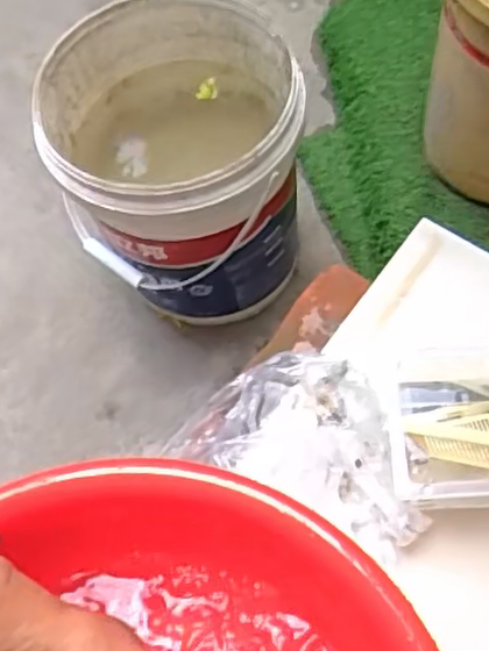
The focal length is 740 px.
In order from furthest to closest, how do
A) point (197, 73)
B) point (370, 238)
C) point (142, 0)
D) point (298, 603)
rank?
1. point (370, 238)
2. point (197, 73)
3. point (142, 0)
4. point (298, 603)

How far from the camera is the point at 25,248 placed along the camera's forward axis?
1146 millimetres

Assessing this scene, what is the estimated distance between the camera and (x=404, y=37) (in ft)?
4.188

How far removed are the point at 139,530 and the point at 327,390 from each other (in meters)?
0.199

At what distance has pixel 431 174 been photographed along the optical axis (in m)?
1.134

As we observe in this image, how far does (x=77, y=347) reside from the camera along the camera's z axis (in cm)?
109.2

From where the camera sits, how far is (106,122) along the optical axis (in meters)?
0.977

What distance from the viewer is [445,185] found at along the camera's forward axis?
3.600 ft

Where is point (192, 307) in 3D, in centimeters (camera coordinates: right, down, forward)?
(-6.9, -2.5, 102.2)

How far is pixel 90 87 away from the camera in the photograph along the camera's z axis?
0.913m

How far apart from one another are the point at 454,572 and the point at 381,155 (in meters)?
0.743

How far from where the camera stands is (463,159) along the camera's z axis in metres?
1.039

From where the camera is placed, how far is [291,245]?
40.54 inches

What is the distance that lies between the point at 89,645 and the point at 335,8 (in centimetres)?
118.8

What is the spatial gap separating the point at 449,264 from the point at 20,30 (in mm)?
947

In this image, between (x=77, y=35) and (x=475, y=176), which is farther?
(x=475, y=176)

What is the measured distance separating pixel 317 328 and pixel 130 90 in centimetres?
50.0

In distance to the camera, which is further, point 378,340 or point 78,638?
point 378,340

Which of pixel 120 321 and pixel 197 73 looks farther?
pixel 120 321

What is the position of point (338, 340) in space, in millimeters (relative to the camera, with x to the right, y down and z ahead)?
(82, 12, 638)

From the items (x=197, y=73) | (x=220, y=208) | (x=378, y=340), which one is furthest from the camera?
(x=197, y=73)

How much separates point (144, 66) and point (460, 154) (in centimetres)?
45.0

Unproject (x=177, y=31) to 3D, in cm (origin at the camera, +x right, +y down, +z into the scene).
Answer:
(-8.2, -36.6, 92.6)
